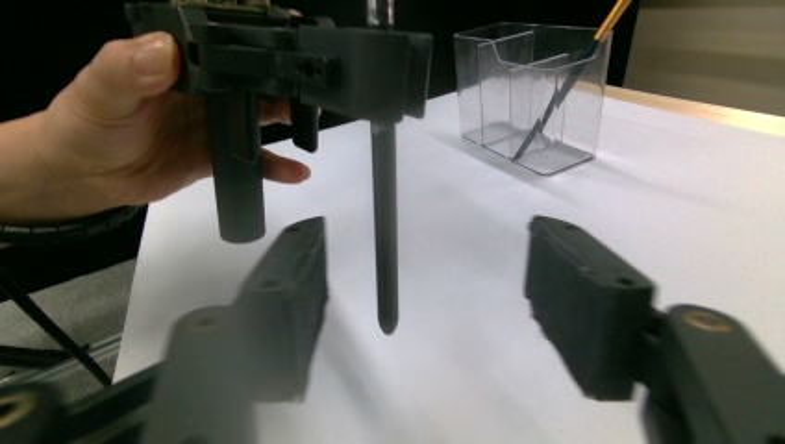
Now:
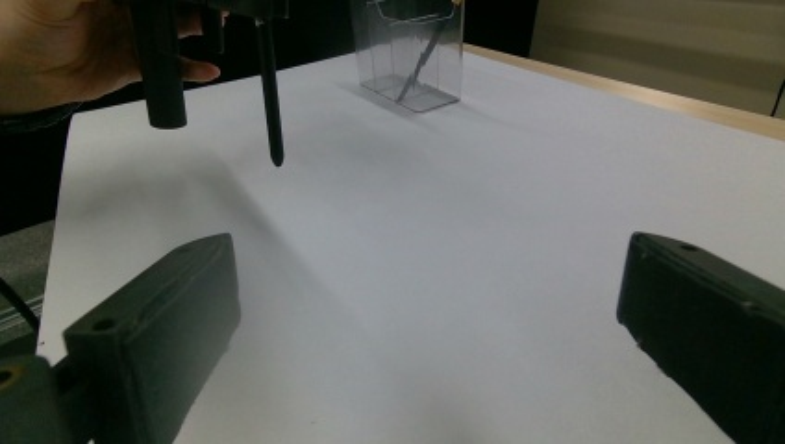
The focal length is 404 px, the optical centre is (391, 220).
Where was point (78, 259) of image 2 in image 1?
hidden
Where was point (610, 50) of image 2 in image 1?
[724, 71]
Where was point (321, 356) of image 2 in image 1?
out of view
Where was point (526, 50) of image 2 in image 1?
[621, 77]
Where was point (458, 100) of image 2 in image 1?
[592, 158]
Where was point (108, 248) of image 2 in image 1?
hidden
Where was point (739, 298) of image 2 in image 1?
on the gripper
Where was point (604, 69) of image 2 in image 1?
[717, 92]
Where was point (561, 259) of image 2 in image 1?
out of view
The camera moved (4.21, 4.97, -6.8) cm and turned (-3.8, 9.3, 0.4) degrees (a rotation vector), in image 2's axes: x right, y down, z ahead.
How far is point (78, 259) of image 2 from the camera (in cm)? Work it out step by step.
Match in image 1: hidden, so can't triangulate
Depth ≈ 26.2 cm
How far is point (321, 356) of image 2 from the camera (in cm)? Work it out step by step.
Match in image 1: out of view, so can't triangulate
Depth ≈ 19.0 cm
